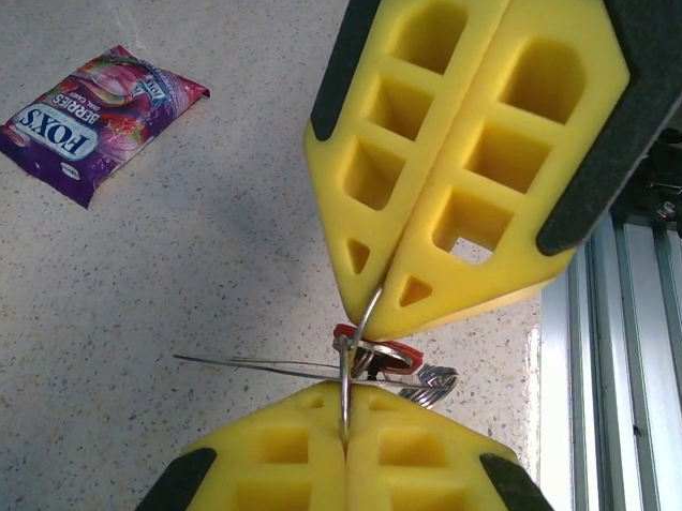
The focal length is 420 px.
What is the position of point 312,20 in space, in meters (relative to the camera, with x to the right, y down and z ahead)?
(-0.034, -0.279, 0.493)

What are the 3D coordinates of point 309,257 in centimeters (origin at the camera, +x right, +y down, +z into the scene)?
(-2.5, 0.2, 32.6)

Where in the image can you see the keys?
[376, 349]

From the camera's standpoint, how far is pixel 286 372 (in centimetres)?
27.8

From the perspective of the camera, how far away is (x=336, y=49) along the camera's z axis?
7.2 centimetres

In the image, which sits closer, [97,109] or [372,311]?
[372,311]

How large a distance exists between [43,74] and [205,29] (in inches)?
7.27

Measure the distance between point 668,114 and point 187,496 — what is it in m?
0.08

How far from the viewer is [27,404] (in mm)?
276

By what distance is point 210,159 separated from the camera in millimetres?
383

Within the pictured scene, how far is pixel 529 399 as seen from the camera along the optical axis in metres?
0.27

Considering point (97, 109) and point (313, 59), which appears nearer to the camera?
point (97, 109)

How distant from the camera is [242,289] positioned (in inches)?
12.35

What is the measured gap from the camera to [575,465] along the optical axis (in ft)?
0.82

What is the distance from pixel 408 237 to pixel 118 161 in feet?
1.23

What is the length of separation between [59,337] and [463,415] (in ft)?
0.94

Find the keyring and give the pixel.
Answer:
[343,376]

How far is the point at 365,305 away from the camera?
7.6 centimetres

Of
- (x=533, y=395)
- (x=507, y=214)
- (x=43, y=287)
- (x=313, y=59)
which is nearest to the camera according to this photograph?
(x=507, y=214)
